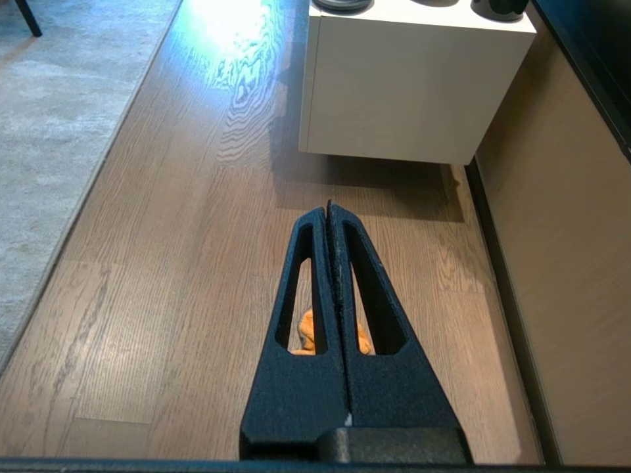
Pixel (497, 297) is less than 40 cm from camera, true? nope
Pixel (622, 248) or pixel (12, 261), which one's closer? pixel (622, 248)
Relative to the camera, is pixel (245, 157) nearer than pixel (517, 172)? nope
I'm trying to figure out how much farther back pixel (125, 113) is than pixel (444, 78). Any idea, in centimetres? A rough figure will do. 32
